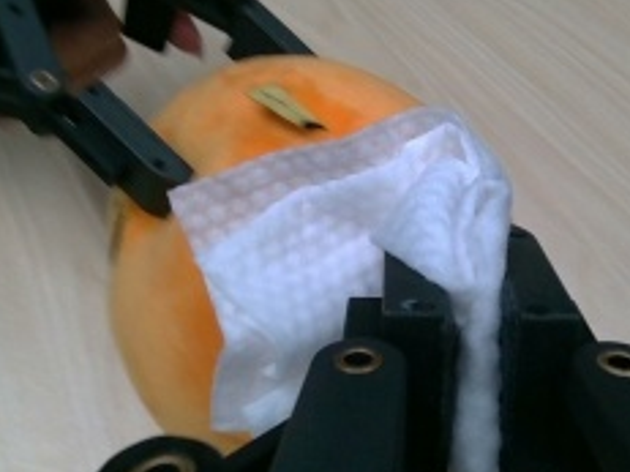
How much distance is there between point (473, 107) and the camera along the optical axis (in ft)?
0.998

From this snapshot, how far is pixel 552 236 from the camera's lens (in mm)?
251

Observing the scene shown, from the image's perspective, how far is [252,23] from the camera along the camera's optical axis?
0.196m

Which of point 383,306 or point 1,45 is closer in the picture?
point 383,306

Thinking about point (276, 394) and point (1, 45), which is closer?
point (276, 394)

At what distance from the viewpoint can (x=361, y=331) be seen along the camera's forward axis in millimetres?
83

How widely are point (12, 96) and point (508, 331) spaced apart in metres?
0.144

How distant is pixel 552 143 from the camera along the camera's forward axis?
28.6 centimetres

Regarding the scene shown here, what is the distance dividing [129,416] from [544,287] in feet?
0.564

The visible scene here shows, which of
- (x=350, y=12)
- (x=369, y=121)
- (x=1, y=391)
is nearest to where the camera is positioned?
(x=369, y=121)

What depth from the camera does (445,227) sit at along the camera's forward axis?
0.093 meters

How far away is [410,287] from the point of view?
0.083 metres

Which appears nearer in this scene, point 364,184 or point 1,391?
point 364,184

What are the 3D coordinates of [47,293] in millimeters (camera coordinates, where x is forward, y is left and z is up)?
(244, 102, -22)

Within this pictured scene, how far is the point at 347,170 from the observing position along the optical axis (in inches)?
4.78

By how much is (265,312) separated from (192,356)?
0.087 feet

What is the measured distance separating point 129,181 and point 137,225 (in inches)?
0.46

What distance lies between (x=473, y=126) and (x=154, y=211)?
190 millimetres

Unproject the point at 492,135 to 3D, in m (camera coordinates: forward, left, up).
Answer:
(0.291, -0.090, 0.051)

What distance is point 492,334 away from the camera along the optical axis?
8.3 centimetres

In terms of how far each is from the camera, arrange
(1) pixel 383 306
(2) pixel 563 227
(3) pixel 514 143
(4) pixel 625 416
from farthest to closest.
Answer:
(3) pixel 514 143, (2) pixel 563 227, (1) pixel 383 306, (4) pixel 625 416

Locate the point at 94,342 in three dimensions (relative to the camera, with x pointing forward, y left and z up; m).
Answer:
(0.230, 0.080, -0.039)

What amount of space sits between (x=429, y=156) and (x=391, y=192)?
12 millimetres
